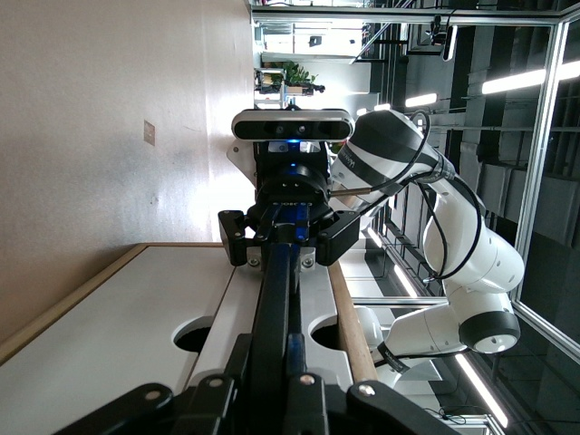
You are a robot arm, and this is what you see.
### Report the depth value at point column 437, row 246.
53.4 cm

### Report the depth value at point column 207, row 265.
31.1 cm

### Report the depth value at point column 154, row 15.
40.9 cm

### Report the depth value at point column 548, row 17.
126.9 cm

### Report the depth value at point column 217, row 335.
20.0 cm

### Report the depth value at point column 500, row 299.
53.7 cm

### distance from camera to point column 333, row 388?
12.2 cm

